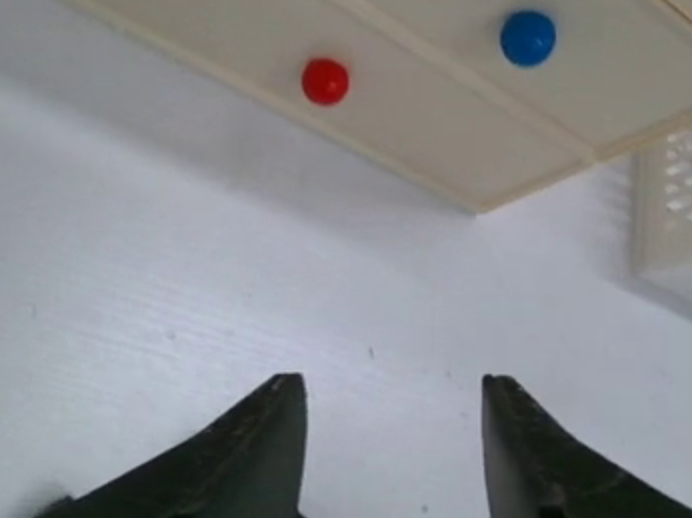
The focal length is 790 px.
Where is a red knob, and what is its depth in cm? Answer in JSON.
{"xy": [325, 79], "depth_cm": 30.6}
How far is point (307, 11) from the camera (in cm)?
28.0
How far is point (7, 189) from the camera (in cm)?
27.1
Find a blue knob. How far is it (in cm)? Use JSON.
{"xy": [529, 39], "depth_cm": 26.2}
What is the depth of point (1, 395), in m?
0.258
